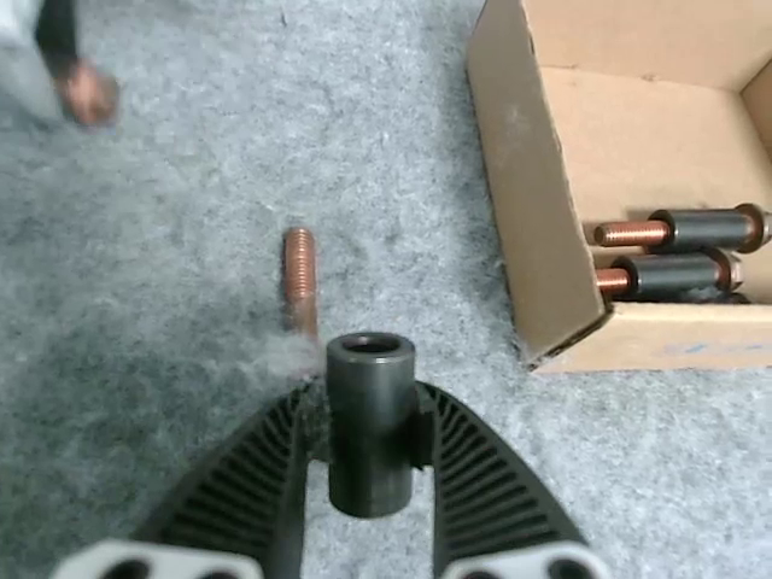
What's the distance from my viewpoint to the loose bolt? approx. 17.2 cm
In the real world, how wide is the loose bolt? approx. 1.1 cm
distance the loose bolt located at column 298, row 282 and the dark sleeve located at column 370, row 446 approx. 7.2 cm
